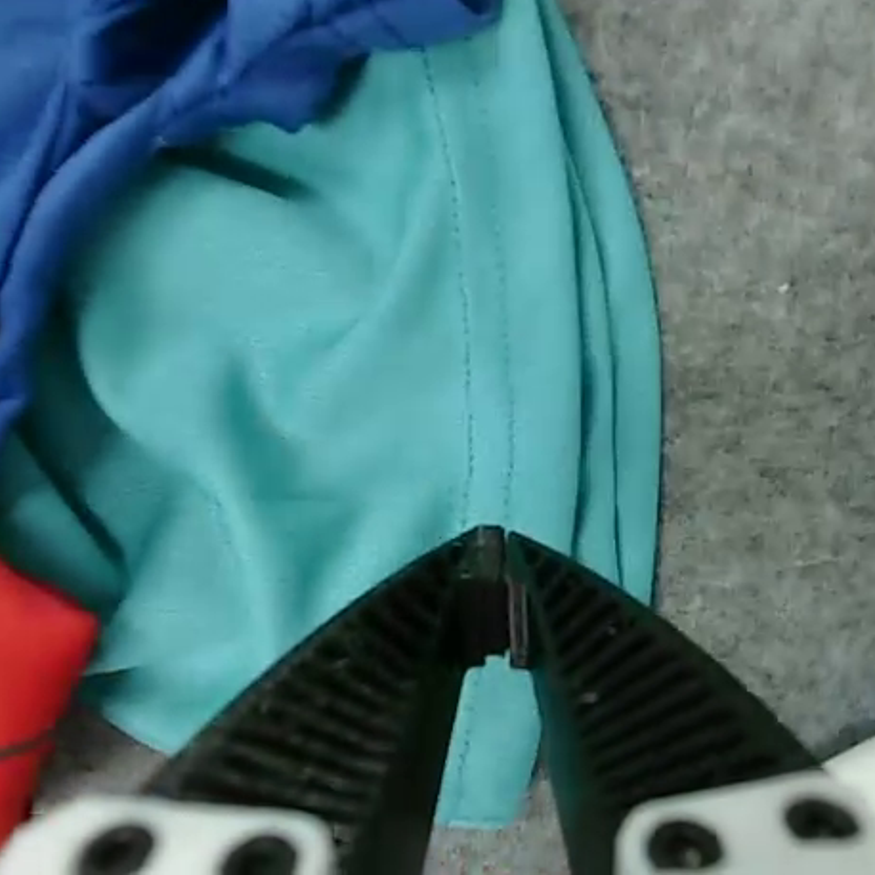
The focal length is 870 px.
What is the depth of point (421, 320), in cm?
13.8
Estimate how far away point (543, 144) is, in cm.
13.3
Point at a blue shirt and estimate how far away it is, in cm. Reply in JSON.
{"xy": [90, 62], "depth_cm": 11.6}
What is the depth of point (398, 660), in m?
0.099
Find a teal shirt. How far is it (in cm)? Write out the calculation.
Location: (348, 341)
Endpoints: (3, 463), (647, 256)
Size in pixels = √((647 - 3)² + (463 - 256)²) = 676 px
True size ≈ 11.0 cm
Depth = focal length · true size / size in pixels = 870 · 11.0 / 676 = 14.2 cm
